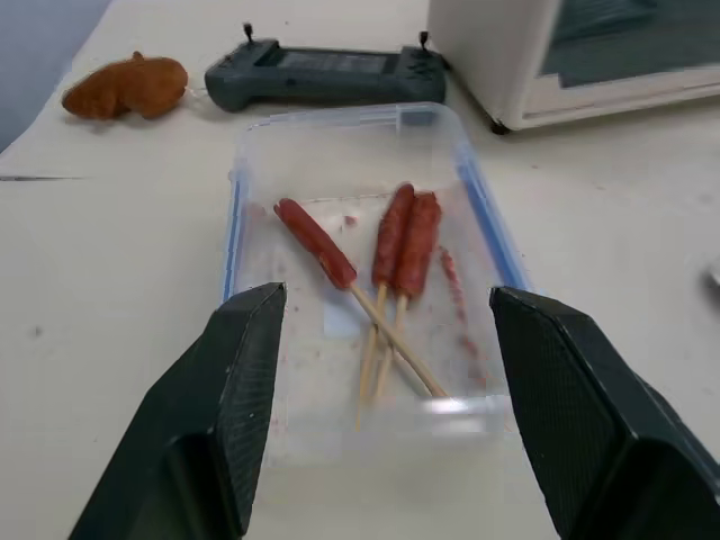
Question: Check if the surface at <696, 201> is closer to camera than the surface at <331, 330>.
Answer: no

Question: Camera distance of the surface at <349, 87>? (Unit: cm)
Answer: 37.7 cm

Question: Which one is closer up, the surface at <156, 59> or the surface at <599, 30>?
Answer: the surface at <599, 30>

